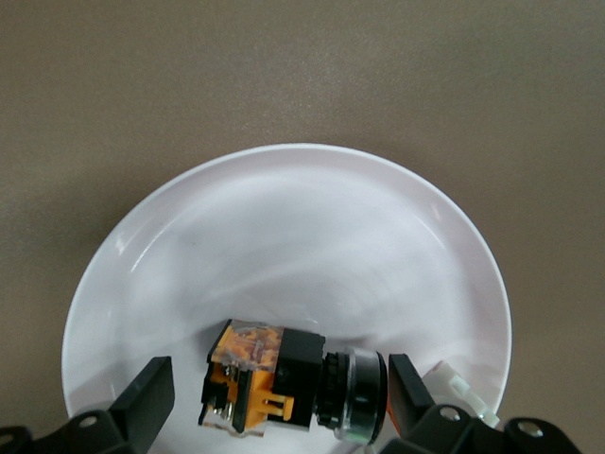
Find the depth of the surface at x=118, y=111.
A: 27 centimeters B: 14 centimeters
B: 14 centimeters
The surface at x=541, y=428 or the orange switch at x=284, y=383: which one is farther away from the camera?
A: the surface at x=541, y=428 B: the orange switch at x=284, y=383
B: the orange switch at x=284, y=383
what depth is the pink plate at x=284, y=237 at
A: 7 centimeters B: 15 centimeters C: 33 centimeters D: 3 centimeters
B: 15 centimeters
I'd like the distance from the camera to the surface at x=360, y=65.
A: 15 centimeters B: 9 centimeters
A: 15 centimeters
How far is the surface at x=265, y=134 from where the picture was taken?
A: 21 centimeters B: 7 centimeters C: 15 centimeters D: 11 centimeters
C: 15 centimeters
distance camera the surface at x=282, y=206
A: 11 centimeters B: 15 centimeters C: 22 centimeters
B: 15 centimeters
